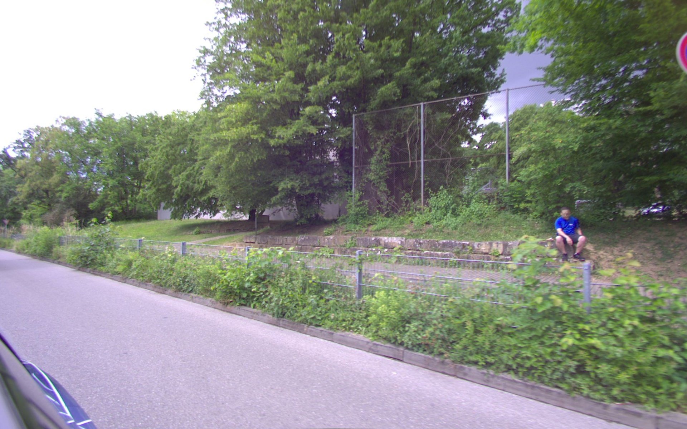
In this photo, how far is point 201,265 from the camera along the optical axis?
271 inches

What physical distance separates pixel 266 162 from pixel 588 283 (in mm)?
12569

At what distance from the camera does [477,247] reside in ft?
32.0

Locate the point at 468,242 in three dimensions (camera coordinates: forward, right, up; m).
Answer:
(10.15, 3.71, -0.81)

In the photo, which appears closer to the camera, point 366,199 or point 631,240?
point 631,240

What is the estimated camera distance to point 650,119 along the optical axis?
25.1 ft

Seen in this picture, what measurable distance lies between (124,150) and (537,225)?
4791 cm

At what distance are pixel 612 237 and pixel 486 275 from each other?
331 centimetres

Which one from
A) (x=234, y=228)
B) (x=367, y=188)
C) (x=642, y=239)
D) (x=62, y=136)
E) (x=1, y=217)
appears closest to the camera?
(x=642, y=239)

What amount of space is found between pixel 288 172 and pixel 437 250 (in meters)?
7.41

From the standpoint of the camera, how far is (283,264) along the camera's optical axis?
11781mm

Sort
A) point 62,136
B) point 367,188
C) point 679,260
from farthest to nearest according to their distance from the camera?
point 62,136 > point 367,188 > point 679,260

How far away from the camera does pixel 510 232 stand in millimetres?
10254

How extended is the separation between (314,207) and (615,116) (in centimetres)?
1041

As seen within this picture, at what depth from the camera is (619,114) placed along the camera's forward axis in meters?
7.99

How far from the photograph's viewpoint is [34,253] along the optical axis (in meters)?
16.4

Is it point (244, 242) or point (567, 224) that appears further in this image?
point (244, 242)

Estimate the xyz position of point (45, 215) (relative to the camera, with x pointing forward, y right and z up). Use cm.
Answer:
(5411, -4433, -25)

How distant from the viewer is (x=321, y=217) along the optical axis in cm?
1468

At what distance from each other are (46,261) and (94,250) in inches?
240

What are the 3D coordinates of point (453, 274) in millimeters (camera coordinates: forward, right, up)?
(8836, 2850, -1475)

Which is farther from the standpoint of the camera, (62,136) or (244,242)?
(62,136)

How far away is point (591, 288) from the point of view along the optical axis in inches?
270
